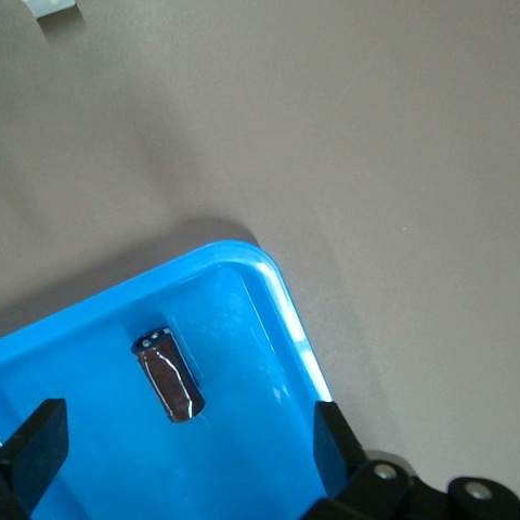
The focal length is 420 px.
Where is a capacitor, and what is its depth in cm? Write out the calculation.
Location: (169, 374)
Edge pixels: (147, 334), (193, 417)
Span in the image = sqrt((193 - 147)^2 + (417 - 334)^2) = 95 px
True span: about 6.6 cm
Depth = focal length * true span / span in the image = 420 * 6.6 / 95 = 29.2 cm
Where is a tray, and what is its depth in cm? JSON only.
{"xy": [83, 309], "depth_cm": 26.0}
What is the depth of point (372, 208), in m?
0.292
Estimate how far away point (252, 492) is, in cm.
34.4
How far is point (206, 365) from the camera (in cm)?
31.0
